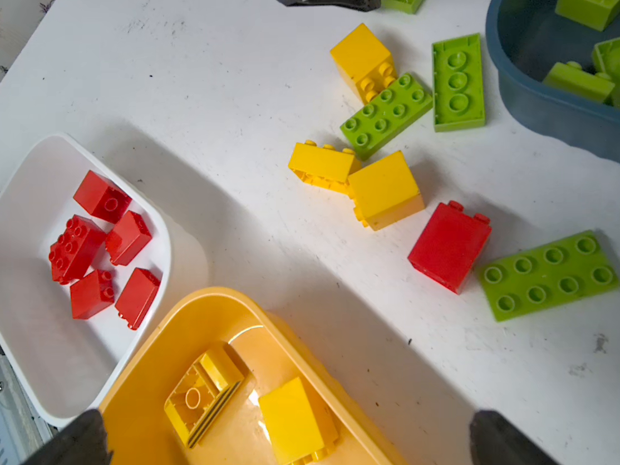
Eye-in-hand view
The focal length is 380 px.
<question>From this camera angle, which side of the green brick near x=554, y=274 should you avoid searching to find the red lego near x=451, y=244: right or left?</question>
<answer>right</answer>
<question>Measured horizontally, which is nearer the right border of the photo: the green brick near x=554, y=274 or the red lego near x=451, y=244?</question>
<answer>the green brick</answer>
